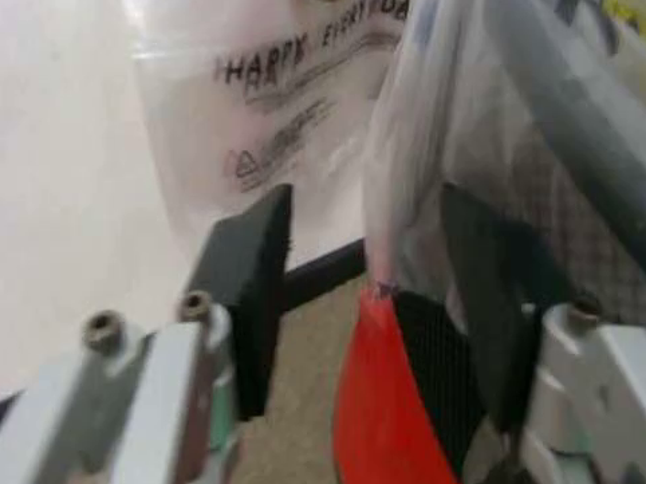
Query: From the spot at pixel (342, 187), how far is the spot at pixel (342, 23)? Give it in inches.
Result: approx. 6.4 inches
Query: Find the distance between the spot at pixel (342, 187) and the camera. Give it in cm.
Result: approx. 50.1 centimetres
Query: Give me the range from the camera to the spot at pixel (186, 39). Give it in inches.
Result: approx. 11.7 inches
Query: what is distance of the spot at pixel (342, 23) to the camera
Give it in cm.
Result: approx. 37.0 centimetres
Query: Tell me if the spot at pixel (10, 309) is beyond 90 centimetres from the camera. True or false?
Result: false
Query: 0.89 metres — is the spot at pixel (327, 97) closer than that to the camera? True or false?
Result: true
